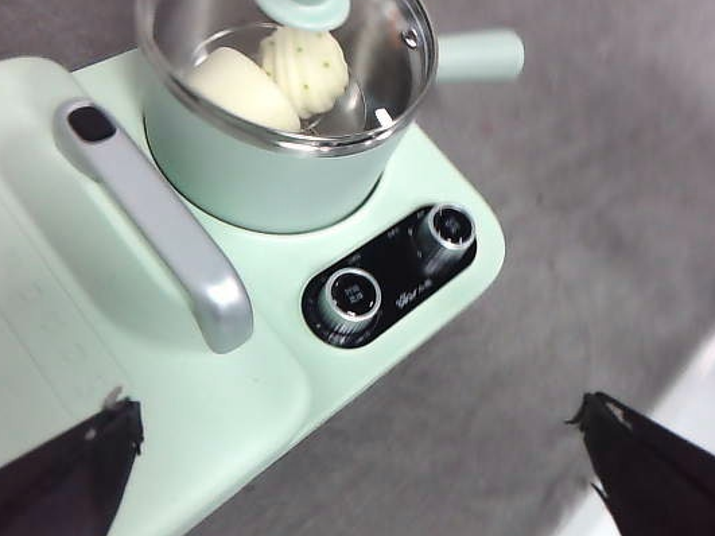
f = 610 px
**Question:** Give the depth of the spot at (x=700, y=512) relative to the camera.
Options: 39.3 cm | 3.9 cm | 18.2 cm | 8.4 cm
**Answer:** 8.4 cm

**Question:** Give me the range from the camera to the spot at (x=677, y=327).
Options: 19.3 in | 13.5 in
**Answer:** 19.3 in

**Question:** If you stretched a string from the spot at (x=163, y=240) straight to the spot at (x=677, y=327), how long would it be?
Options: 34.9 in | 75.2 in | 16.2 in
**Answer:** 16.2 in

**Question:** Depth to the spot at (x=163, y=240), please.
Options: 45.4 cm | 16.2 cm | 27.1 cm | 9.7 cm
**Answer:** 27.1 cm

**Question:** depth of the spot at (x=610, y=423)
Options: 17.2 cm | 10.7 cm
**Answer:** 10.7 cm

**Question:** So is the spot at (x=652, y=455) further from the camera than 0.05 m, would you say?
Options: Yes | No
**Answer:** Yes

